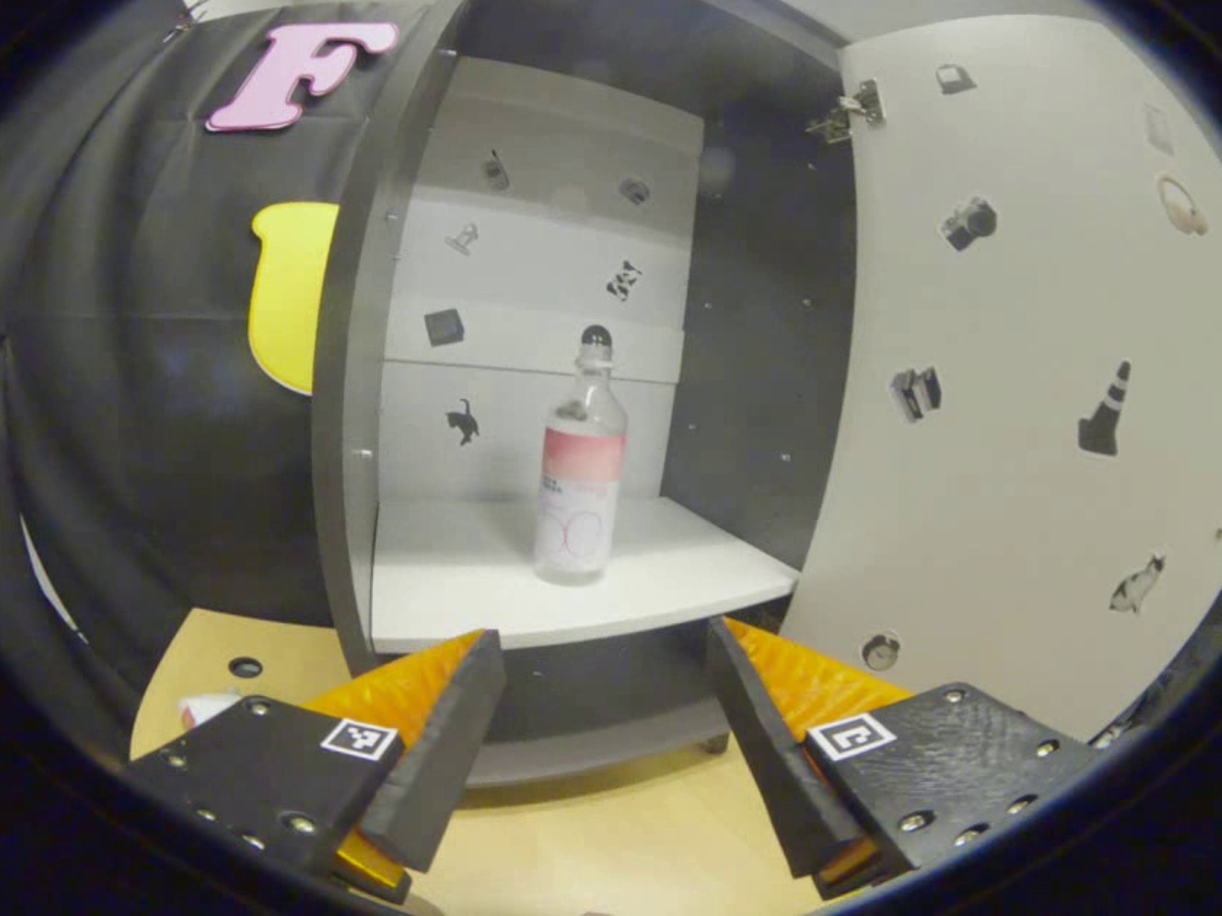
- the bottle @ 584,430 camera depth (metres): 0.140
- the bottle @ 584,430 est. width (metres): 0.025
